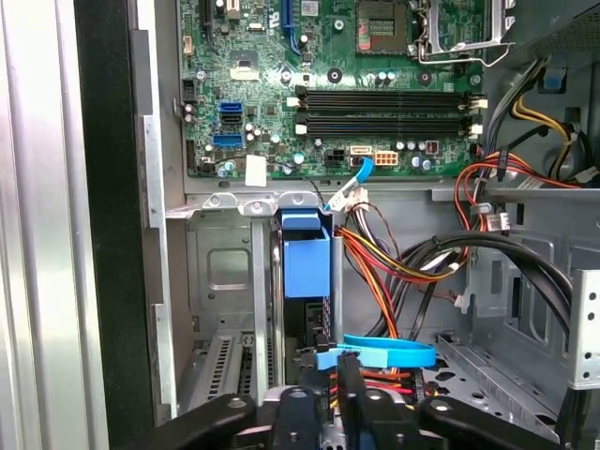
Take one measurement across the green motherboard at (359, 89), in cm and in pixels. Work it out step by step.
Physical size ≈ 24.7 cm
Edges: (182, 89), (480, 89)
Apparent size = 480 − 182 = 298 px
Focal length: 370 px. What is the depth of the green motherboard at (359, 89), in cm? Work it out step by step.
Depth = focal length × physical size / apparent size = 370 × 24.7 / 298 = 30.7 cm
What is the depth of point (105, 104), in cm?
14.0
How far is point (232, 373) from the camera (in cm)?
25.2
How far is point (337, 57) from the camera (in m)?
0.300
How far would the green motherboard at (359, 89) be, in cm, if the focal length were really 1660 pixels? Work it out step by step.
Depth = focal length × physical size / apparent size = 1660 × 24.7 / 298 = 137.6 cm
